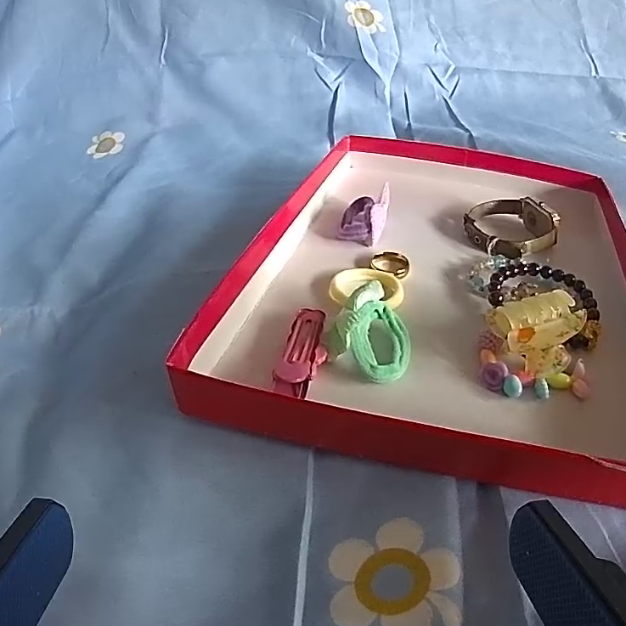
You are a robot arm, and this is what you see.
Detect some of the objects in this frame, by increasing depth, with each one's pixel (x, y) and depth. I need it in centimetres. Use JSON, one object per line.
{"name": "colorful bead bracelet", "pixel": [571, 375], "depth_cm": 21.6}
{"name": "pink hair clip", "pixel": [303, 352], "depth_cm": 22.9}
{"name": "green hair tie", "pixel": [358, 329], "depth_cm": 23.4}
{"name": "black bead bracelet", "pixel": [573, 284], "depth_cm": 26.0}
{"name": "gold ring", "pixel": [395, 263], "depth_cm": 29.9}
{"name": "wristwatch", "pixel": [541, 222], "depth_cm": 30.8}
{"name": "purple hair claw clip", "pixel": [363, 221], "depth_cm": 31.5}

